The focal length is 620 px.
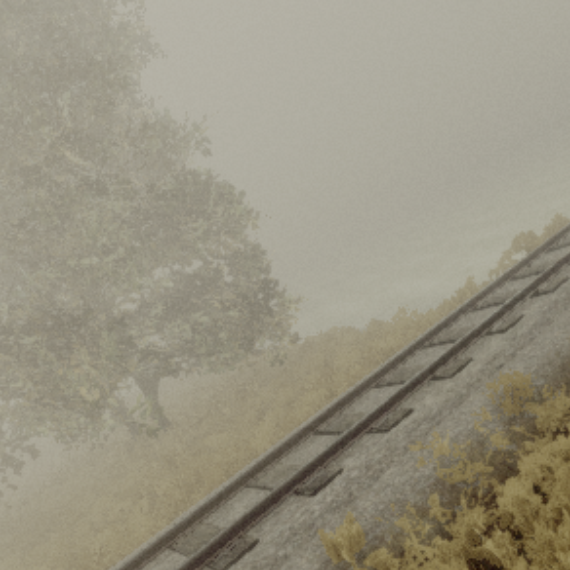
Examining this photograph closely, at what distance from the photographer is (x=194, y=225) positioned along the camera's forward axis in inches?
642

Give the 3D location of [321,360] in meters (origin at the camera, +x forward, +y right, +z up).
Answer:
(16.49, 0.98, -2.04)

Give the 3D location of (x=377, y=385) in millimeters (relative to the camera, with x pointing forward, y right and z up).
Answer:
(10467, 1582, -1733)

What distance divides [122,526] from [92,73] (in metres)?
9.31

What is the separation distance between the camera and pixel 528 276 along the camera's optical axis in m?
12.1

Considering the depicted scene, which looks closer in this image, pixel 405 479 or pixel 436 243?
pixel 405 479

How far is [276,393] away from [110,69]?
25.1ft

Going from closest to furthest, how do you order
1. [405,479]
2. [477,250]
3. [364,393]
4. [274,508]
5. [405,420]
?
1. [405,479]
2. [274,508]
3. [405,420]
4. [364,393]
5. [477,250]

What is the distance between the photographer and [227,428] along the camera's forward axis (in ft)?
50.4

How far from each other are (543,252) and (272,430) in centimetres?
703

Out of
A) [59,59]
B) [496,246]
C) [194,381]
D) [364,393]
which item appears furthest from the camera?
[194,381]

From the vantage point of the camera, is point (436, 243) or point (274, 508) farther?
point (436, 243)

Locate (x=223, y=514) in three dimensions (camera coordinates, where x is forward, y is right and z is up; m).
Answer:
(8.69, -0.87, -3.26)

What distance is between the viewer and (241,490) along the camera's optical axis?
9081 mm

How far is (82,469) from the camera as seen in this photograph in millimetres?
20289

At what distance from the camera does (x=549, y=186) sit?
34953 millimetres

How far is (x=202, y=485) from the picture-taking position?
1235 cm

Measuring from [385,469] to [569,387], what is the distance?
8.38ft

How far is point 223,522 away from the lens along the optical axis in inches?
330

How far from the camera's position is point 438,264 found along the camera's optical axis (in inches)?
1085

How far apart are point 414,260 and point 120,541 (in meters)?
25.1

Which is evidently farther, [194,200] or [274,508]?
[194,200]
